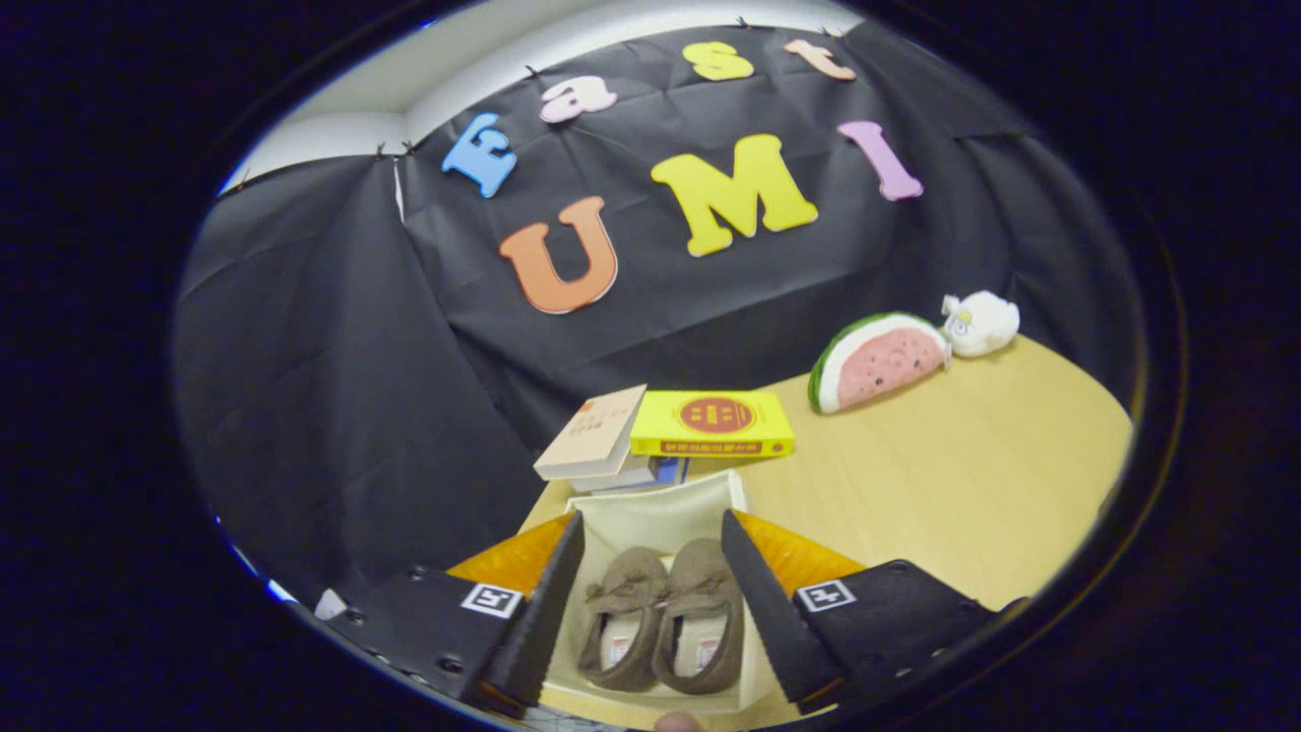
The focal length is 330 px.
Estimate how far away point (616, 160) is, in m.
0.691
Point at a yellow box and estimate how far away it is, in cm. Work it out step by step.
Pixel: (693, 423)
Opposite edges: (634, 423), (789, 424)
Size in pixels = √((789 - 634)² + (424 - 423)²) = 155 px
True size ≈ 26.7 cm
Distance from the camera = focal length · true size / size in pixels = 330 · 26.7 / 155 = 56.8 cm
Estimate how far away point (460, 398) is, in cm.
87.2
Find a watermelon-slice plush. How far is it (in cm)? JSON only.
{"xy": [891, 347], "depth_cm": 49.8}
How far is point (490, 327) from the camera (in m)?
0.891
